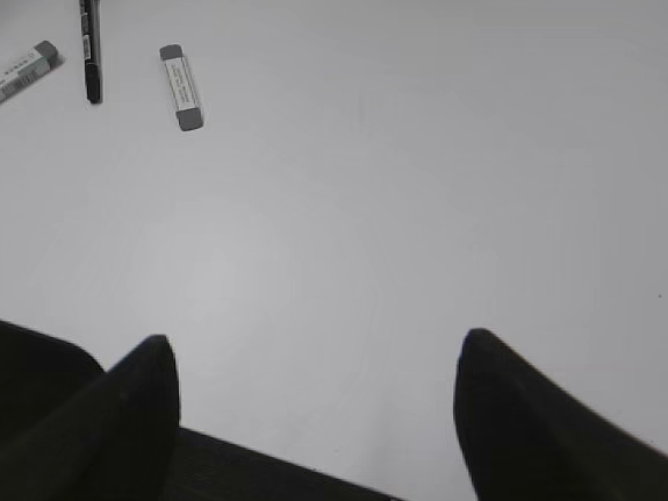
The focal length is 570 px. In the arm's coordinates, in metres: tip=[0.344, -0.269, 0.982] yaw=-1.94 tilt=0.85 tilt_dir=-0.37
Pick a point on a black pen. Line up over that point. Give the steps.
Black pen: pixel (90, 80)
Going straight down, the gripper lands at: (314, 458)
Gap right in the picture ≈ -0.148 m
Gap up in the picture ≈ 0.242 m
Picture right, in the arm's axes = (cos(yaw), sin(yaw)) = (cos(-1.94), sin(-1.94)) = (-0.361, -0.933)
Picture up, in the arm's axes = (-sin(yaw), cos(yaw)) = (0.933, -0.361)
Move = gap right × picture right + gap up × picture up = -0.148 × (-0.361, -0.933) + 0.242 × (0.933, -0.361) = (0.279, 0.051) m
Goal = tip + move = (0.344, -0.269) + (0.279, 0.051) = (0.623, -0.218) m
Distance to move = √(0.279² + 0.051²) = 0.284 m
Lined up to begin with (within 0.02 m)? 0.284 ≥ 0.02, so no
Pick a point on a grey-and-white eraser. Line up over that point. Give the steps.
Grey-and-white eraser: pixel (188, 113)
Going straight down, the gripper lands at: (314, 458)
Gap right in the picture ≈ -0.080 m
Gap up in the picture ≈ 0.216 m
Picture right, in the arm's axes = (cos(yaw), sin(yaw)) = (cos(-1.94), sin(-1.94)) = (-0.361, -0.933)
Picture up, in the arm's axes = (-sin(yaw), cos(yaw)) = (0.933, -0.361)
Move = gap right × picture right + gap up × picture up = -0.080 × (-0.361, -0.933) + 0.216 × (0.933, -0.361) = (0.230, -0.003) m
Goal = tip + move = (0.344, -0.269) + (0.230, -0.003) = (0.574, -0.272) m
Distance to move = √(0.230² + (-0.003)²) = 0.230 m
Lined up to begin with (within 0.02 m)? 0.230 ≥ 0.02, so no
